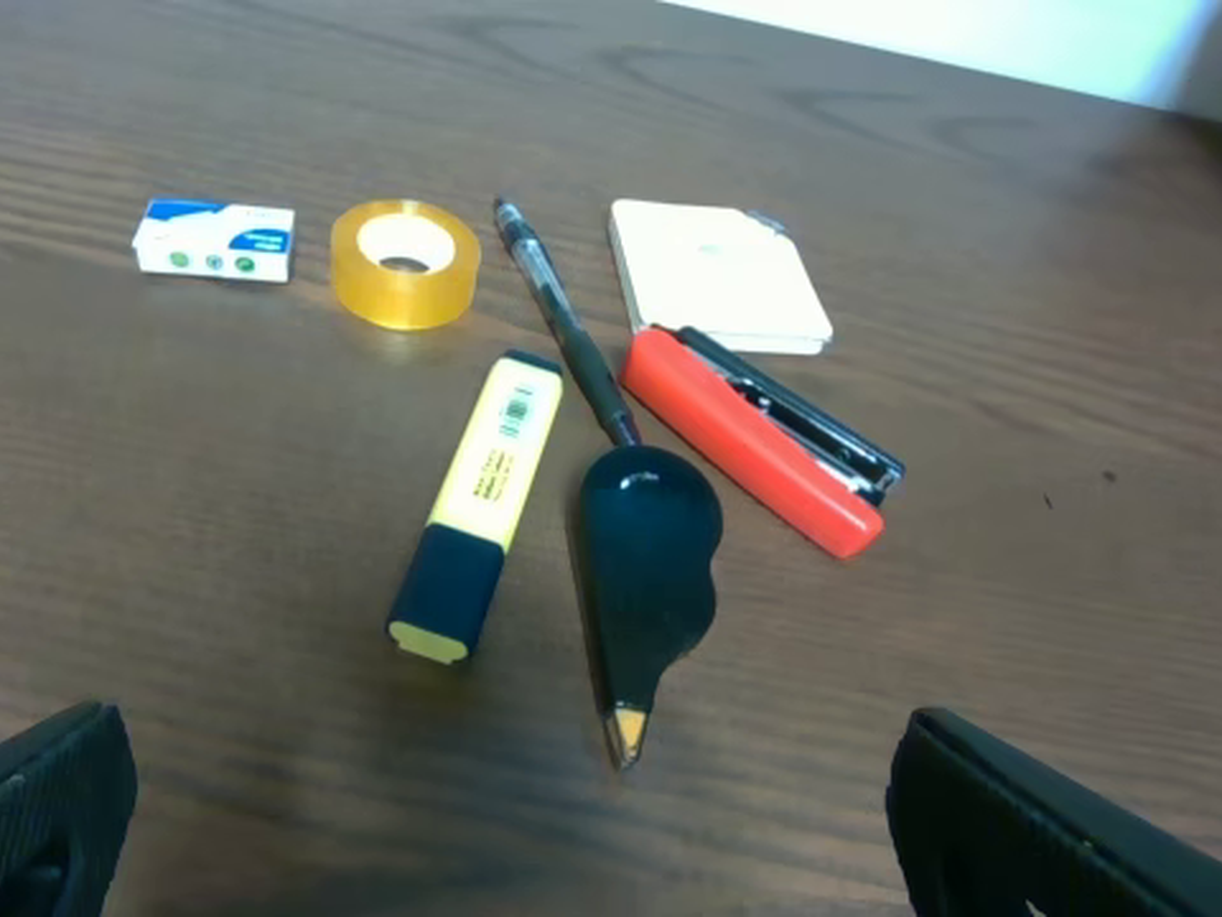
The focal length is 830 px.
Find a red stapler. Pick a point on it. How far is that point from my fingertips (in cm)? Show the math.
Where the fingertips would meet: pixel (496, 752), depth ≈ 9.5 cm
Red stapler: pixel (790, 454), depth ≈ 27.0 cm
Forward = object depth - fingertip depth = 27.0 - 9.5 = 17.5 cm
Right of the fingertips ≈ 9.4 cm
Down from the fingertips ≈ -3.5 cm
Total distance = √(forward² + right² + down²) = √(17.5² + 9.4² + (-3.5)²) = 20.2 cm
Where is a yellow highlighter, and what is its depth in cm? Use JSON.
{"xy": [439, 610], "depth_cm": 21.8}
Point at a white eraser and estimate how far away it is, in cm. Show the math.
Position in the image: (202, 240)
Edge pixels: (136, 233), (288, 246)
Apparent size = √((288 - 136)² + (246 - 233)²) = 153 px
Real size ≈ 5.3 cm
Distance = focal length × real size / apparent size = 830 × 5.3 / 153 = 28.8 cm
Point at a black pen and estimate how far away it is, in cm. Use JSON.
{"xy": [586, 368], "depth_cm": 29.6}
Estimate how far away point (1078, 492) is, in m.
0.31
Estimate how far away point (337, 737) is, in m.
0.21
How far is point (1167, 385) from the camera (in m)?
0.37
